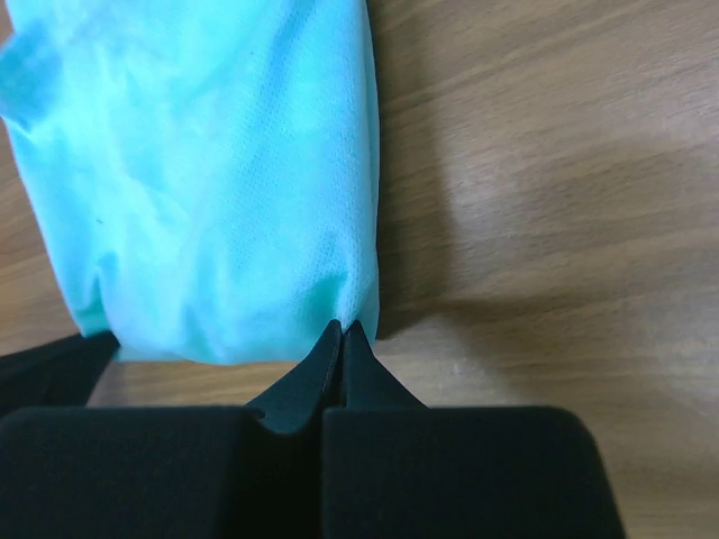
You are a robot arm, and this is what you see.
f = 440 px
Find the distance between the spot at (663, 520) and the camera. 13.6 centimeters, roughly.
Distance, the spot at (663, 520) to the spot at (301, 181)? approx 16.5 centimeters
Do you think the spot at (301, 181) or the spot at (544, 42) is closer to the camera? I'd say the spot at (544, 42).
